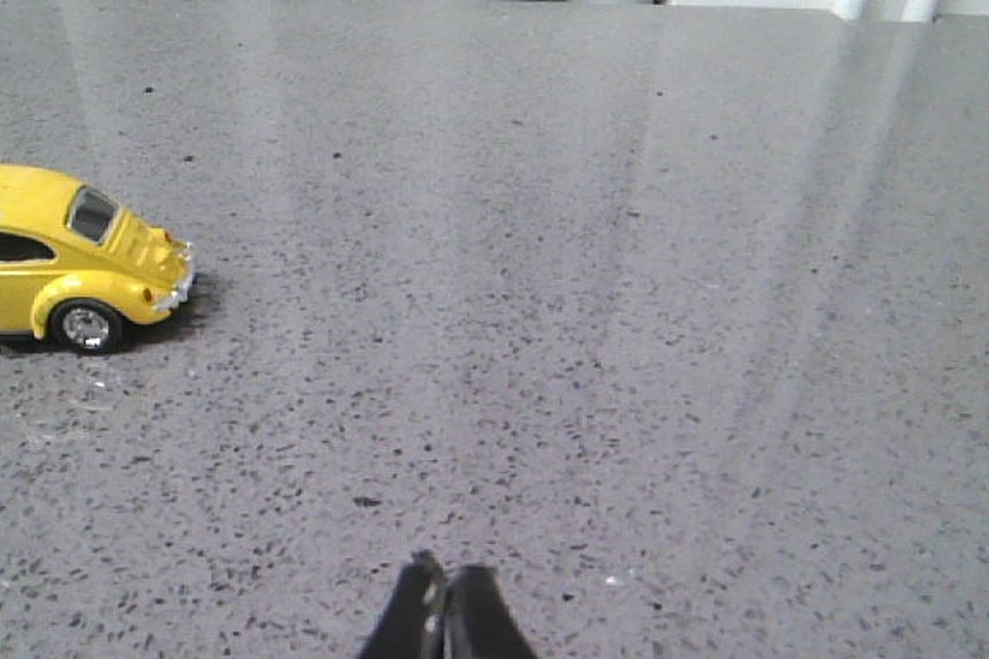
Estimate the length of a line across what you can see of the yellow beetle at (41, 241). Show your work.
Real size ≈ 4.7 cm
Opposite edges: (33, 333), (48, 171)
Size in the image = √((48 - 33)² + (333 - 171)²) = 163 px
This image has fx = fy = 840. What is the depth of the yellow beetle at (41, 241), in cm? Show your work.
Distance = focal length × real size / size in the image = 840 × 4.7 / 163 = 24.2 cm
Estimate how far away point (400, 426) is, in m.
0.214
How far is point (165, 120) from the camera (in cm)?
38.4
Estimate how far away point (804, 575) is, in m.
0.179
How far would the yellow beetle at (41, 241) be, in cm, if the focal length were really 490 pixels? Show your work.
Distance = focal length × real size / size in the image = 490 × 4.7 / 163 = 14.1 cm
